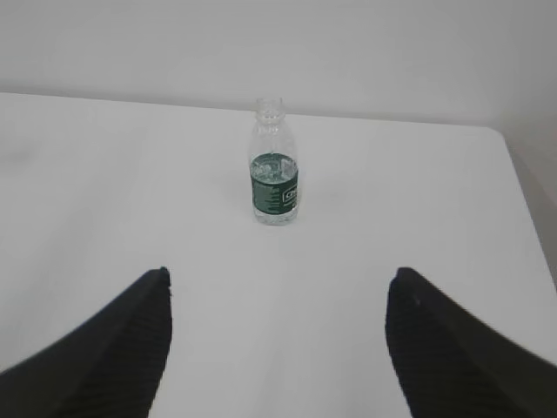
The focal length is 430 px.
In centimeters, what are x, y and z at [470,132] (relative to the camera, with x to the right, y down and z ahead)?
(30.6, -9.8, 69.3)

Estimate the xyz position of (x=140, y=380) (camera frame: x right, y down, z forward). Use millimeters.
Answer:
(-32, 43, 98)

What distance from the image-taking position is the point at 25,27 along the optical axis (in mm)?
723

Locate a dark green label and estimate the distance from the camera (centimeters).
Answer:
(276,194), 51.2 centimeters

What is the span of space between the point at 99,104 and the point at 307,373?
23.36 inches

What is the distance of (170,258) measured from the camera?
0.52 m

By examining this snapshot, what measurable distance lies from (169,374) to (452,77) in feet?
1.88

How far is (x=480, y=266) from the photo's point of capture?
508mm

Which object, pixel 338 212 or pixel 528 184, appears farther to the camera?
pixel 528 184

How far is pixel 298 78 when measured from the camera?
2.340 ft

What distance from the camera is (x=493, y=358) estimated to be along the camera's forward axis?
80 mm

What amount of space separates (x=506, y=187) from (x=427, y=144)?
0.13 meters

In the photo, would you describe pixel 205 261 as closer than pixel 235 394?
No

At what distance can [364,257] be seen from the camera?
52.0 centimetres

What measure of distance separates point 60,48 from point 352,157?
1.758 ft

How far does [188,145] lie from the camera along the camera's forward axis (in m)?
0.68

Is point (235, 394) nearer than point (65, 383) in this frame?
No

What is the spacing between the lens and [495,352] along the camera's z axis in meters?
0.08
